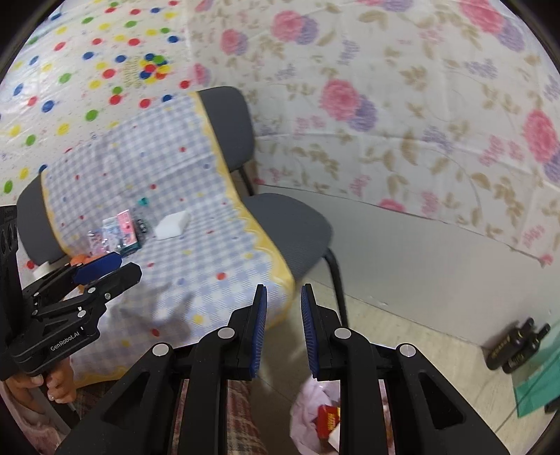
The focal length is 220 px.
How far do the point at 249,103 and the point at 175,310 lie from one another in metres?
0.65

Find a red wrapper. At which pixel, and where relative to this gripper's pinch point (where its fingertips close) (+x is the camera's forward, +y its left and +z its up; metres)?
(327, 418), offset (0.194, -0.091, -0.335)

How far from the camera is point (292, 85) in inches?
19.12

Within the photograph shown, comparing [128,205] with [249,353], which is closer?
[249,353]

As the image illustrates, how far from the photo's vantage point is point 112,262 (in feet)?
0.56

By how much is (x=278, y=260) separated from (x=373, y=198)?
1.131 ft

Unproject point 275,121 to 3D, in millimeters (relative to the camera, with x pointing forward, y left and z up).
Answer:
(595, 22, 361)

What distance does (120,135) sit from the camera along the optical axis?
16.75 inches

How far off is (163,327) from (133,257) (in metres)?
0.24

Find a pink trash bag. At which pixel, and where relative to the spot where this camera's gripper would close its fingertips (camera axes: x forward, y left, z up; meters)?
(314, 398), offset (0.191, -0.059, -0.263)

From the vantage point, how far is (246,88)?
583 millimetres

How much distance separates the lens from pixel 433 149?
1.150ft

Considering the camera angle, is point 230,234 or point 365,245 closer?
point 230,234

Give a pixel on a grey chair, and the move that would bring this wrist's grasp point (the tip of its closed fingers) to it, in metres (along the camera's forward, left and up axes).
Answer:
[290, 224], offset (0.275, -0.014, 0.064)

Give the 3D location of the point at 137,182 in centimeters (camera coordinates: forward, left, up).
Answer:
(47.7, 39.7, 15.3)

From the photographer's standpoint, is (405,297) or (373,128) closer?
(373,128)

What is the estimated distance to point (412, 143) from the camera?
1.239ft

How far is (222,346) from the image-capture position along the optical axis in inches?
2.69

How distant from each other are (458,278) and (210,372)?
0.64m

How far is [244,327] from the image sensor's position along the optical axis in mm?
85
